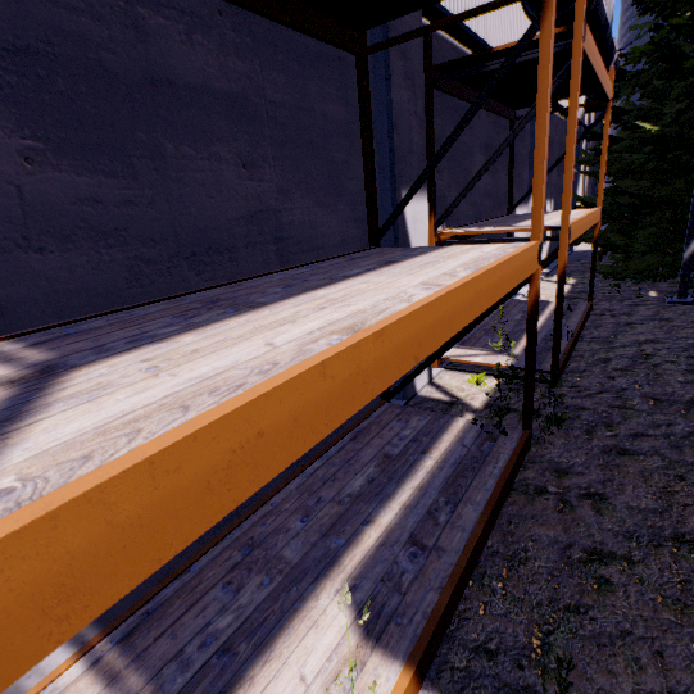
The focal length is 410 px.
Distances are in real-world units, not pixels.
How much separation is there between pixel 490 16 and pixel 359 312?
8536 mm

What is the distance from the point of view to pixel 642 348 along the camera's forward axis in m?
7.03

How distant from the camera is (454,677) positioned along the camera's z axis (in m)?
2.46

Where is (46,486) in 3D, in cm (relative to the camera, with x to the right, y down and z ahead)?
(-60, 28, 81)

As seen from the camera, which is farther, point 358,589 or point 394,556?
point 394,556

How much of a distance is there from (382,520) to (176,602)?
5.37 ft

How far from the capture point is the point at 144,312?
2435 millimetres

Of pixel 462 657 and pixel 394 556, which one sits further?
pixel 394 556

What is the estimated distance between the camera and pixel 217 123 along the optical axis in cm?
309

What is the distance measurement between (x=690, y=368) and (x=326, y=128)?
6189mm

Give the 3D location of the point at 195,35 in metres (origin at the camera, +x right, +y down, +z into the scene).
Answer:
(-1.06, -2.19, 2.87)

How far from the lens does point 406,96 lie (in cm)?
492

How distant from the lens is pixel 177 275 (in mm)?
2956

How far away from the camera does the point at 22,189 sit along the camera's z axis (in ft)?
7.11

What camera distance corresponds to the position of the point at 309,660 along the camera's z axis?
7.94ft

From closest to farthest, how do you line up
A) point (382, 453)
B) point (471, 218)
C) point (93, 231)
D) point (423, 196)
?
point (93, 231) < point (382, 453) < point (423, 196) < point (471, 218)

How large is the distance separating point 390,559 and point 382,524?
371 mm

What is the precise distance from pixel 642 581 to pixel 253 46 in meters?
4.99

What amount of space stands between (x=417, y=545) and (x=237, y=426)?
262 centimetres

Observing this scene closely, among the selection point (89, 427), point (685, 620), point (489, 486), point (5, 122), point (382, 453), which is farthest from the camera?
point (382, 453)

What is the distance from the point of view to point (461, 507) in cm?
350

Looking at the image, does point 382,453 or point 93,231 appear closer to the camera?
point 93,231

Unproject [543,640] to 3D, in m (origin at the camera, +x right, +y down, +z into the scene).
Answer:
(1.25, 1.87, 2.62)
